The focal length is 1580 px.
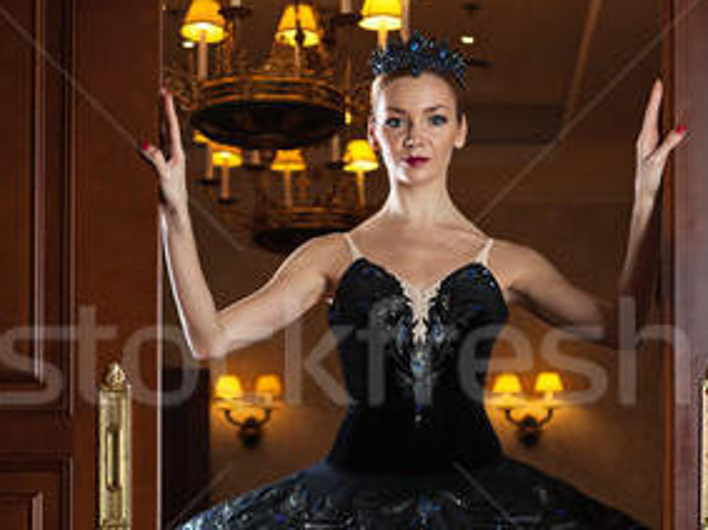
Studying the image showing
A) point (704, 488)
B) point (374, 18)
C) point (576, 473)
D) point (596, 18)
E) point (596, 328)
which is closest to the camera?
point (704, 488)

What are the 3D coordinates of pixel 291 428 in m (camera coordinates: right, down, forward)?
(-0.35, 0.92, 8.83)

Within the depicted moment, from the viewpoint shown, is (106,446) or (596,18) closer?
(106,446)

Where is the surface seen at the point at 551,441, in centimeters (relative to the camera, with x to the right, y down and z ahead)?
(107, 95, 848)

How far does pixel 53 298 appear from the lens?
2.90 metres

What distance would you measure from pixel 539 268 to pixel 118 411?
1.09 metres

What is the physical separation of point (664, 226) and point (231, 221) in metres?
4.27

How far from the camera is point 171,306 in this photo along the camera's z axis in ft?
28.0

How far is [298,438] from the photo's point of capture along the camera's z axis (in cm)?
881

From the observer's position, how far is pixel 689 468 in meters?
2.78

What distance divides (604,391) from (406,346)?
17.4 ft

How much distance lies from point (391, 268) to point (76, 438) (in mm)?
921

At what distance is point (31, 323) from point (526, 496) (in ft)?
3.69

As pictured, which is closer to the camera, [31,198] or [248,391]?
[31,198]

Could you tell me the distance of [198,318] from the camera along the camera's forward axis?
3233 mm

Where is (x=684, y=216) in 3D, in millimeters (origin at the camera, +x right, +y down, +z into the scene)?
(592, -87, 2842)

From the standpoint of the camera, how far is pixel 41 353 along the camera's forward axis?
2.89 meters

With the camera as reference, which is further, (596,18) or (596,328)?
(596,18)

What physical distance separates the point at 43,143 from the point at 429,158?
3.07ft

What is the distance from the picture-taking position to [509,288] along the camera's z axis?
352 cm

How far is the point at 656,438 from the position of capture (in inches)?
329

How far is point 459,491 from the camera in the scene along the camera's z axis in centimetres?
336

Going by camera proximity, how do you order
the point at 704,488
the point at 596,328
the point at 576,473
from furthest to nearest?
1. the point at 576,473
2. the point at 596,328
3. the point at 704,488
